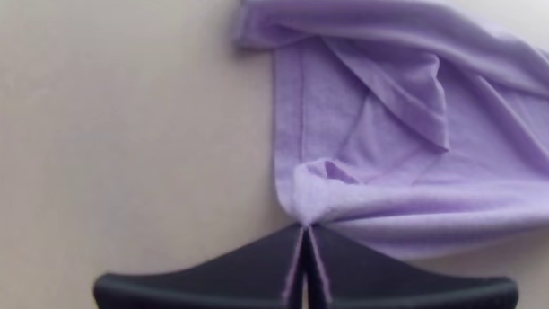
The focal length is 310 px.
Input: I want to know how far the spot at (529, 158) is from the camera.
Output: 0.237 meters or so.
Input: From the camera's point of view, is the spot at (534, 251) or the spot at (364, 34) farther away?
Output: The spot at (534, 251) is more distant.
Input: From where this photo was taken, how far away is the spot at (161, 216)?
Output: That's 0.189 meters.
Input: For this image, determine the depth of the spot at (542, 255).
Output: I'd estimate 0.269 meters.
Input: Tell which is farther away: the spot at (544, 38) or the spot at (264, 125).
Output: That would be the spot at (544, 38).
